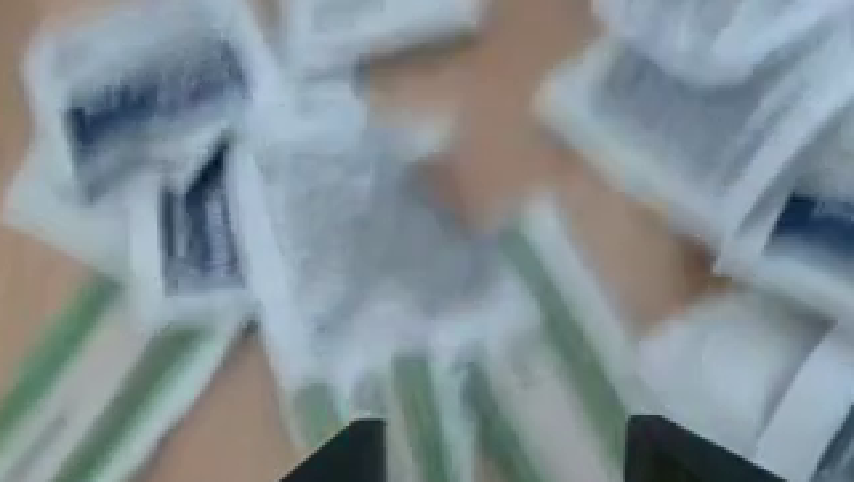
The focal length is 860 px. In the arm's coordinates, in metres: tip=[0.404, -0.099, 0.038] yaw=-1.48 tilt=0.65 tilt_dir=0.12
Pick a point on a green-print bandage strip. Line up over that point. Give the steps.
Green-print bandage strip: at (416, 384)
Going straight down, the gripper lands at: (484, 476)
Error right in the picture ≈ -0.012 m
Error up in the picture ≈ 0.015 m
Picture right, in the arm's axes = (cos(yaw), sin(yaw)) = (cos(-1.48), sin(-1.48)) = (0.091, -0.996)
Picture up, in the arm's axes = (-sin(yaw), cos(yaw)) = (0.996, 0.091)
Move = error right × picture right + error up × picture up = -0.012 × (0.091, -0.996) + 0.015 × (0.996, 0.091) = (0.014, 0.013) m
New position = tip + move = (0.404, -0.099) + (0.014, 0.013) = (0.418, -0.086) m
Length of the move = √(0.014² + 0.013²) = 0.019 m
Lined up already (within 0.02 m)? 0.019 < 0.02, so yes
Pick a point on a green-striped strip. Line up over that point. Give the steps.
Green-striped strip: at (43, 366)
Going straight down, the gripper lands at: (484, 476)
Error right in the picture ≈ -0.081 m
Error up in the picture ≈ 0.020 m
Picture right, in the arm's axes = (cos(yaw), sin(yaw)) = (cos(-1.48), sin(-1.48)) = (0.091, -0.996)
Picture up, in the arm's axes = (-sin(yaw), cos(yaw)) = (0.996, 0.091)
Move = error right × picture right + error up × picture up = -0.081 × (0.091, -0.996) + 0.020 × (0.996, 0.091) = (0.013, 0.082) m
New position = tip + move = (0.404, -0.099) + (0.013, 0.082) = (0.417, -0.017) m
Length of the move = √(0.013² + 0.082²) = 0.083 m
Lined up already (within 0.02 m)? 0.083 ≥ 0.02, so no
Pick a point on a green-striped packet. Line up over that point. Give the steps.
Green-striped packet: at (113, 376)
Going straight down, the gripper lands at: (484, 476)
Error right in the picture ≈ -0.068 m
Error up in the picture ≈ 0.018 m
Picture right, in the arm's axes = (cos(yaw), sin(yaw)) = (cos(-1.48), sin(-1.48)) = (0.091, -0.996)
Picture up, in the arm's axes = (-sin(yaw), cos(yaw)) = (0.996, 0.091)
Move = error right × picture right + error up × picture up = -0.068 × (0.091, -0.996) + 0.018 × (0.996, 0.091) = (0.012, 0.069) m
New position = tip + move = (0.404, -0.099) + (0.012, 0.069) = (0.416, -0.030) m
Length of the move = √(0.012² + 0.069²) = 0.070 m
Lined up already (within 0.02 m)? 0.070 ≥ 0.02, so no
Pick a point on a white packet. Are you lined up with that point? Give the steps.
White packet: at (150, 70)
Going straight down, the gripper lands at: (484, 476)
Error right in the picture ≈ -0.066 m
Error up in the picture ≈ 0.082 m
Picture right, in the arm's axes = (cos(yaw), sin(yaw)) = (cos(-1.48), sin(-1.48)) = (0.091, -0.996)
Picture up, in the arm's axes = (-sin(yaw), cos(yaw)) = (0.996, 0.091)
Move = error right × picture right + error up × picture up = -0.066 × (0.091, -0.996) + 0.082 × (0.996, 0.091) = (0.076, 0.073) m
New position = tip + move = (0.404, -0.099) + (0.076, 0.073) = (0.480, -0.026) m
Length of the move = √(0.076² + 0.073²) = 0.105 m
Lined up (within 0.02 m)? 0.105 ≥ 0.02, so no
